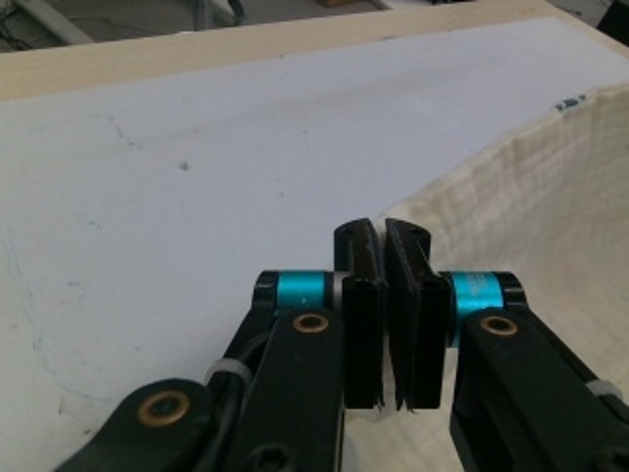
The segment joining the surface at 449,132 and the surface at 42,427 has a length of 29.3 centimetres.
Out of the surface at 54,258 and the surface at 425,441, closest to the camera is the surface at 425,441.
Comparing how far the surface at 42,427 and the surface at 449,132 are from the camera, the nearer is the surface at 42,427.
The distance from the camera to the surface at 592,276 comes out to 22.5 centimetres.
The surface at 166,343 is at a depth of 18.1 centimetres.
